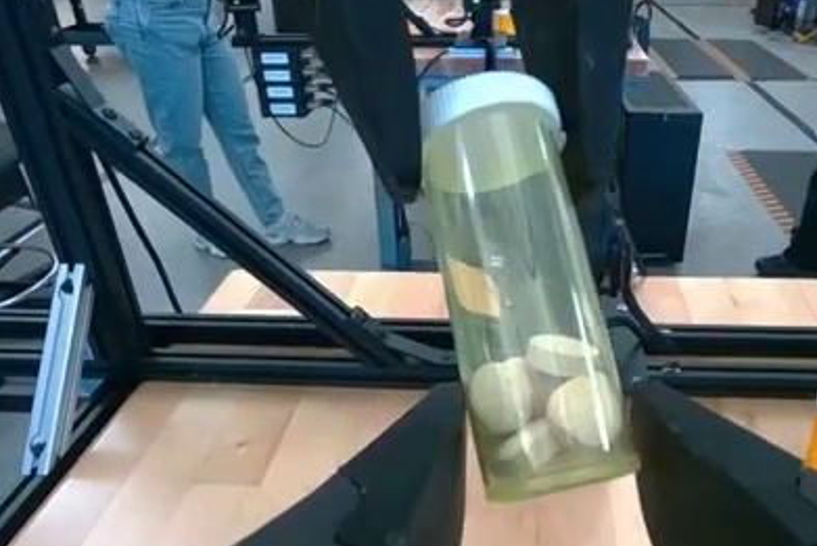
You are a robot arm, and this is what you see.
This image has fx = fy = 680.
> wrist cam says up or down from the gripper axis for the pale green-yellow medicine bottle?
Up.
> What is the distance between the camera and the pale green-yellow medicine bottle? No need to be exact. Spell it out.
Ninety-nine millimetres.
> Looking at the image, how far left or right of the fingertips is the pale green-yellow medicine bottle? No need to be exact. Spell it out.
Left: seven millimetres.
